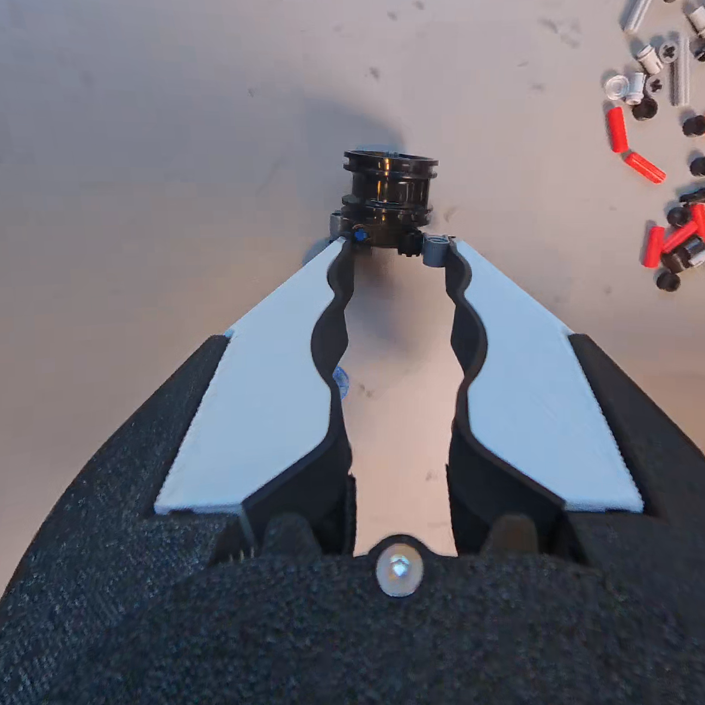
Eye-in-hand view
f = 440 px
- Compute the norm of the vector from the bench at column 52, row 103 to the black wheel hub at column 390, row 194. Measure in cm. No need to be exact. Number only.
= 12
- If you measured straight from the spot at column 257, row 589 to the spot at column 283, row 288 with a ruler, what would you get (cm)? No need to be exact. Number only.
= 7
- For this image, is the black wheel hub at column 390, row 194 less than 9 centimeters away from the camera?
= no
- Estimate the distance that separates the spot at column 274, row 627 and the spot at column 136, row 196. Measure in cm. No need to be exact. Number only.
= 15
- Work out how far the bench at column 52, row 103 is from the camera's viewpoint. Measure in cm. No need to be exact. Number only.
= 15
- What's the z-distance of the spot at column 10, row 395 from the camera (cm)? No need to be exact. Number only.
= 18
